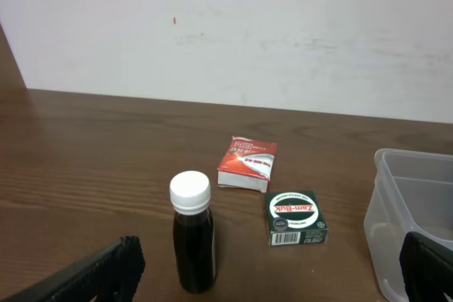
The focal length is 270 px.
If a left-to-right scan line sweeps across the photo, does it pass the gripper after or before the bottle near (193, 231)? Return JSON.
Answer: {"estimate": "after"}
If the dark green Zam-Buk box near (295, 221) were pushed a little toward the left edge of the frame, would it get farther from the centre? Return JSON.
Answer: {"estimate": "no"}
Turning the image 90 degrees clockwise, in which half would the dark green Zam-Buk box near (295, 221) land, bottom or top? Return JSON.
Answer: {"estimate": "bottom"}
